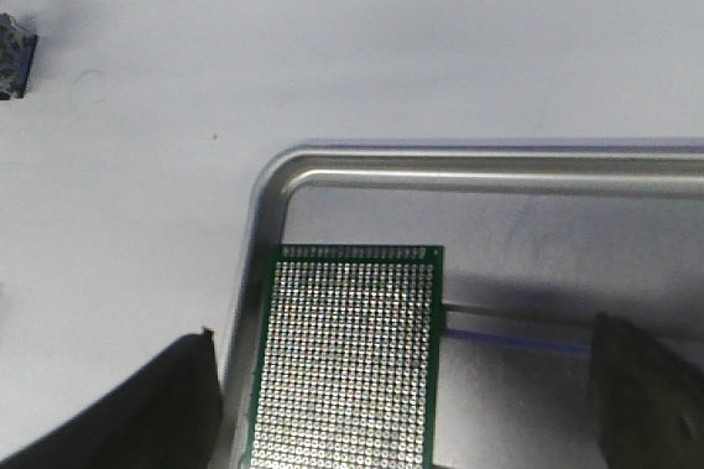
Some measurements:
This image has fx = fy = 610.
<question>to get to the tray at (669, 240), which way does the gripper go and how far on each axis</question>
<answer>right 7.1 centimeters, up 0.4 centimeters and forward 5.3 centimeters</answer>
